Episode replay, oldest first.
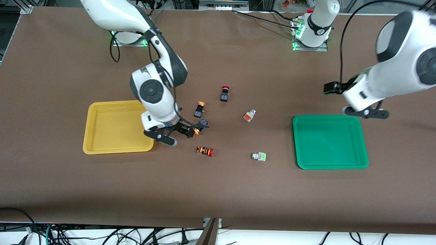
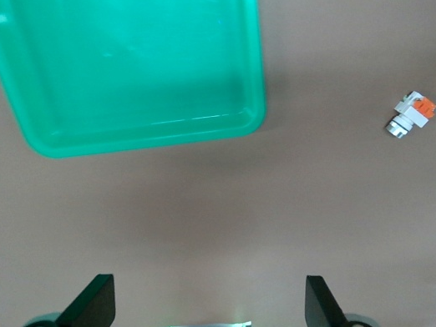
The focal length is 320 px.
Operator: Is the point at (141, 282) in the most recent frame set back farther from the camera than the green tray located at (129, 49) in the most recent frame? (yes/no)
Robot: yes
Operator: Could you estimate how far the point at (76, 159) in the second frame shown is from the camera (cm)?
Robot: 49.7 centimeters
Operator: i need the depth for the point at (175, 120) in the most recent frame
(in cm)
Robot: 47.0 centimeters
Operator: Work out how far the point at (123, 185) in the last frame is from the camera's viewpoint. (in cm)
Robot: 51.5 centimeters
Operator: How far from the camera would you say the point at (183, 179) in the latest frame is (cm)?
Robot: 50.9 centimeters
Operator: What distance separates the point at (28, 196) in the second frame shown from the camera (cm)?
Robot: 52.6 centimeters
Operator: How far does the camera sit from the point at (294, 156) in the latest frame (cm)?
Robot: 48.9 centimeters
